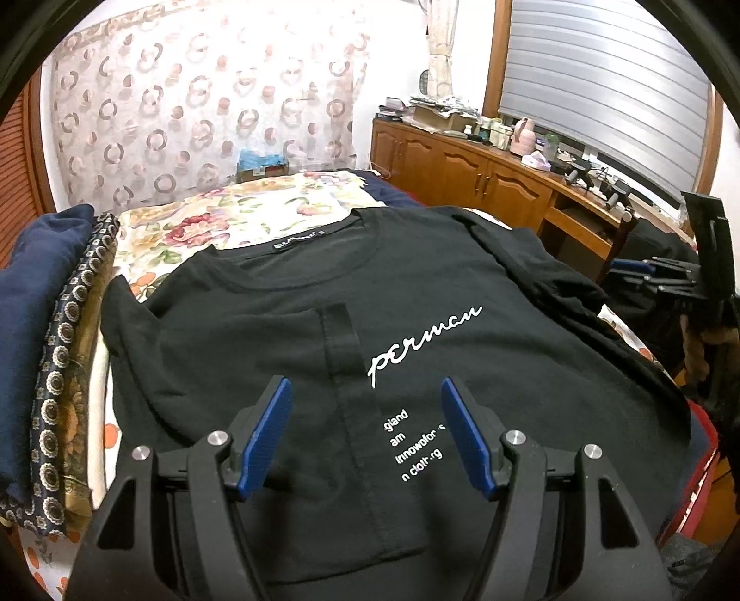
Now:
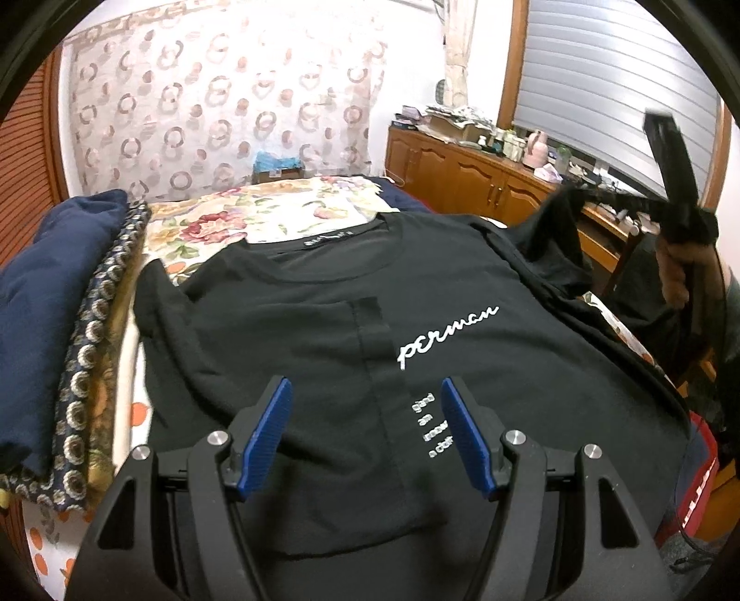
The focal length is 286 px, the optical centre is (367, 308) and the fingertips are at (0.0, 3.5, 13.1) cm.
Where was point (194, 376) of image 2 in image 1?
[156, 398]
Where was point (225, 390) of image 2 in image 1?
[188, 412]
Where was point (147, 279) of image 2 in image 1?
[111, 298]
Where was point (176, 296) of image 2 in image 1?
[140, 313]
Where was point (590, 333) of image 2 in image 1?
[585, 332]
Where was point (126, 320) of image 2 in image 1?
[95, 340]
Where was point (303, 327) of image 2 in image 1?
[269, 339]
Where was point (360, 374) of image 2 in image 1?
[327, 391]
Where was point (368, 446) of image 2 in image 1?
[335, 472]
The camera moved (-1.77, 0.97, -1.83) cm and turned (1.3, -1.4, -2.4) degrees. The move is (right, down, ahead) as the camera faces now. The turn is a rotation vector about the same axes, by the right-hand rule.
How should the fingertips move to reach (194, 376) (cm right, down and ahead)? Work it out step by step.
Match in image 1: (156, 398)
Lens distortion: too large to triangulate
Depth ≈ 14.6 cm
Right of the camera ≈ -10.4 cm
Down from the camera ≈ 4.1 cm
From the fingertips = (right, down, depth) - fingertips = (-10.4, 4.1, 14.6) - (0.0, 3.5, 13.1) = (-10.4, 0.6, 1.5) cm
Between the fingers? no
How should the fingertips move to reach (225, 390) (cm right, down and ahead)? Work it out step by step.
Match in image 1: (188, 412)
Lens distortion: too large to triangulate
Depth ≈ 15.1 cm
Right of the camera ≈ -8.5 cm
Down from the camera ≈ 4.9 cm
From the fingertips = (right, down, depth) - fingertips = (-8.5, 4.9, 15.1) - (0.0, 3.5, 13.1) = (-8.5, 1.4, 2.0) cm
Between the fingers? no
